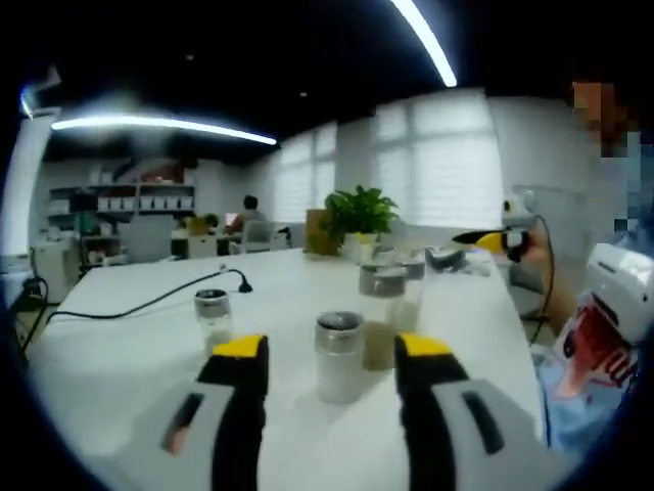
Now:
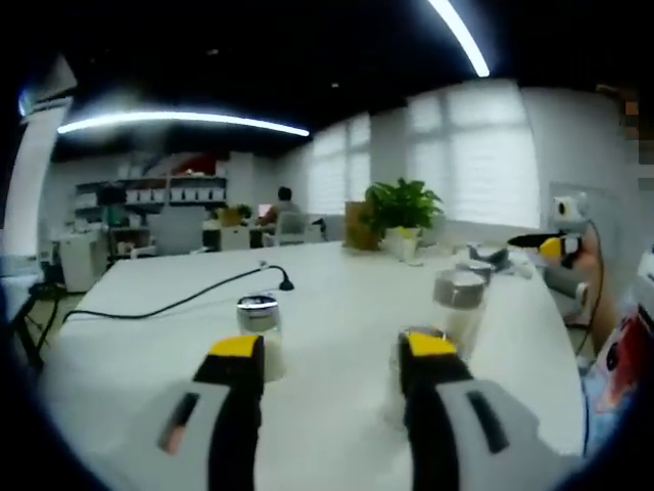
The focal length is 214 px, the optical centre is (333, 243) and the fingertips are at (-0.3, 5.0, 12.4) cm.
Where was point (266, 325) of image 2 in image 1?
[217, 312]
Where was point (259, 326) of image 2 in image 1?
[211, 313]
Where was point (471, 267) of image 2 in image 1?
[403, 263]
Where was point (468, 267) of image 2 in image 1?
[401, 263]
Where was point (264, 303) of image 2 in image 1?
[216, 296]
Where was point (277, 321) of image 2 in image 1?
[228, 311]
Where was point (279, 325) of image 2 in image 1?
[230, 315]
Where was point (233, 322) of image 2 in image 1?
[193, 314]
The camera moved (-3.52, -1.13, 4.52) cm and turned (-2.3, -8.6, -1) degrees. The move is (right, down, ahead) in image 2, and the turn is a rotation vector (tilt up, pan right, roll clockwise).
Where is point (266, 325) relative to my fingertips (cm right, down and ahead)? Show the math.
Same point in image 1: (217, 312)
Lens distortion: too large to triangulate
Estimated depth ≈ 19.0 cm
Right of the camera ≈ -6.5 cm
Down from the camera ≈ 8.0 cm
From the fingertips = (right, down, depth) - fingertips = (-6.5, 8.0, 19.0) - (-0.3, 5.0, 12.4) = (-6.2, 3.0, 6.6) cm
Would the fingertips close on that exact spot? no
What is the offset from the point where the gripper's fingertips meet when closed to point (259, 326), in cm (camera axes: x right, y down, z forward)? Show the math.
Same point in image 1: (211, 313)
Lens distortion: too large to triangulate
Estimated depth ≈ 18.6 cm
Right of the camera ≈ -7.2 cm
Down from the camera ≈ 8.0 cm
From the fingertips = (right, down, depth) - fingertips = (-7.2, 8.0, 18.6) - (-0.3, 5.0, 12.4) = (-6.9, 3.0, 6.2) cm
Would the fingertips close on that exact spot? no
